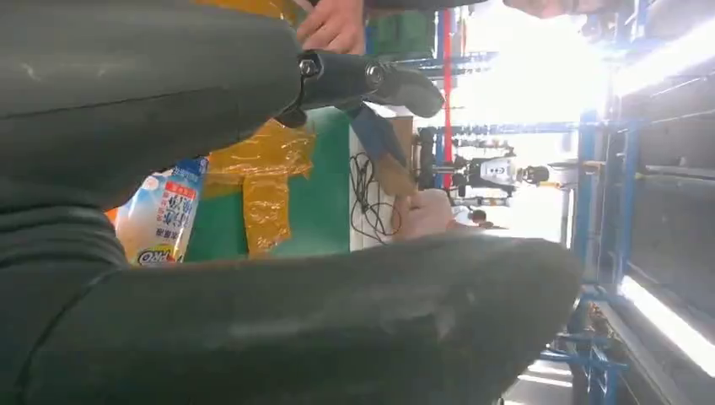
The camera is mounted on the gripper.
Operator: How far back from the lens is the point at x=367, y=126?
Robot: 101.0cm.
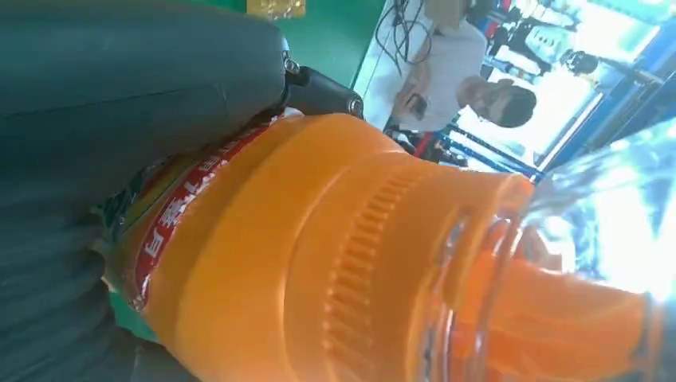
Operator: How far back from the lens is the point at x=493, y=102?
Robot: 135.7cm.
